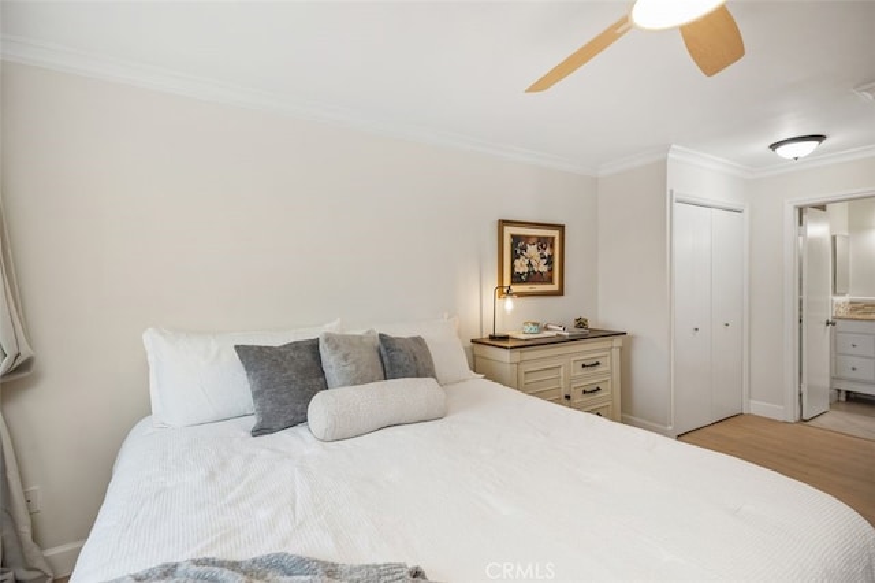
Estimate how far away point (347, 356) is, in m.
1.98
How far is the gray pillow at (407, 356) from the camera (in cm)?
214.6
